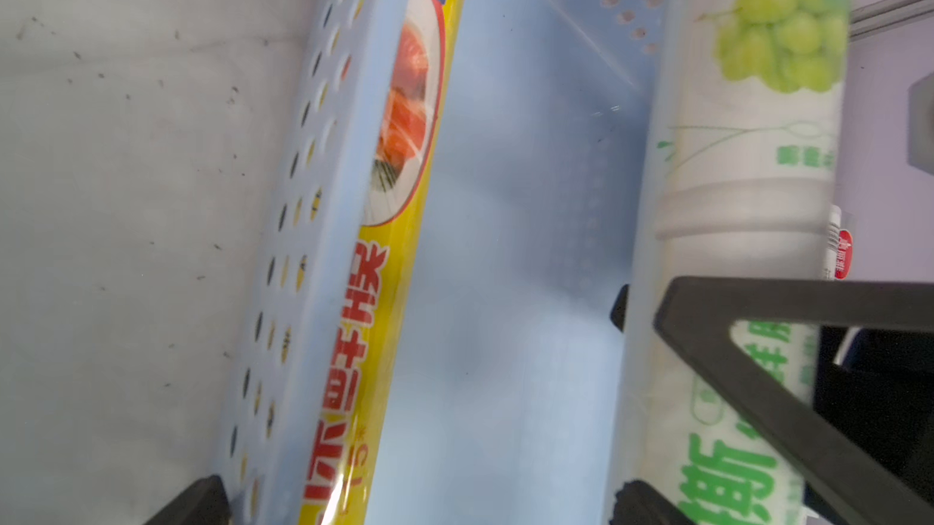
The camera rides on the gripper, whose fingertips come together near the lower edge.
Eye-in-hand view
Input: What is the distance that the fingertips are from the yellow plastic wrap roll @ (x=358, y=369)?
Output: 37 millimeters
